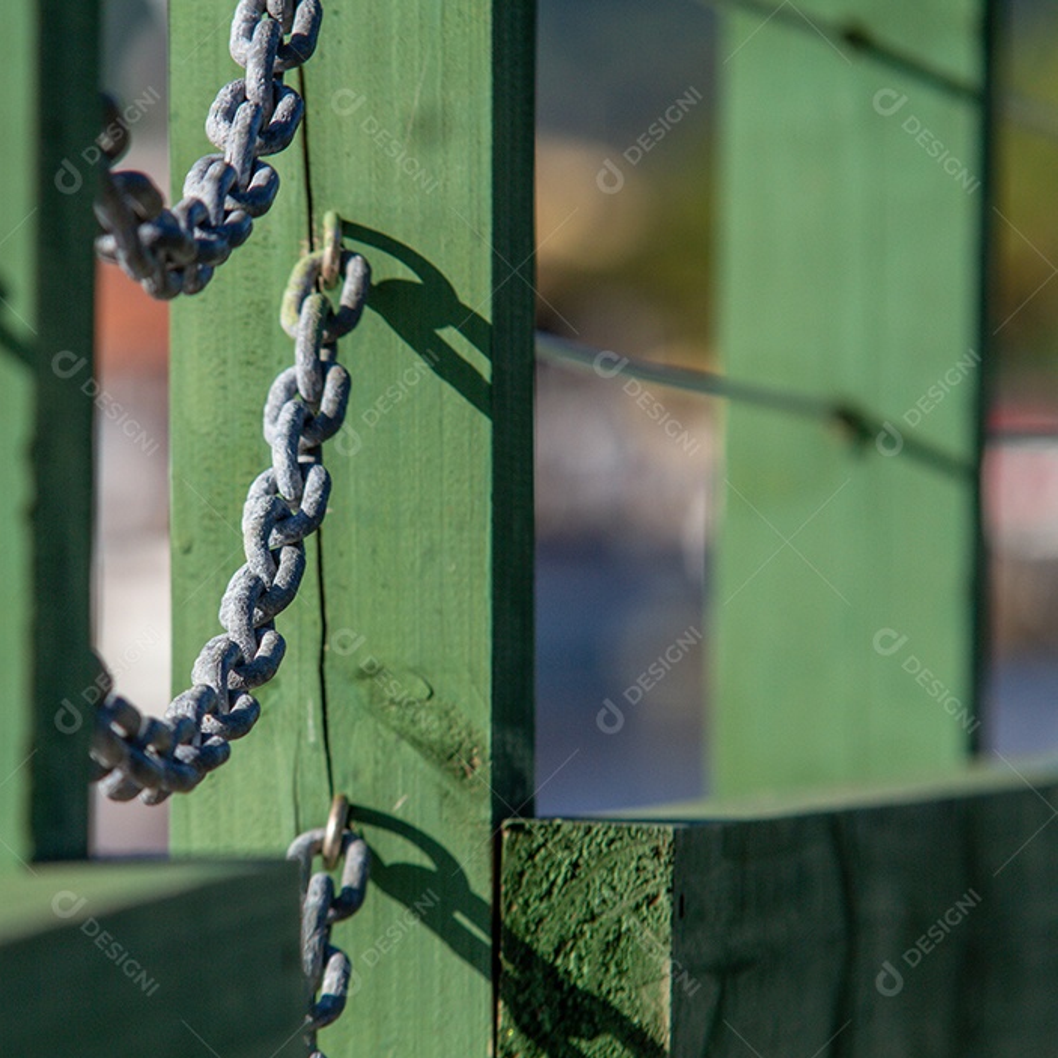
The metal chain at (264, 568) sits 889 mm from the camera.
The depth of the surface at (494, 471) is 955 mm.
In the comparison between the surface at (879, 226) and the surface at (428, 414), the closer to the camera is the surface at (428, 414).
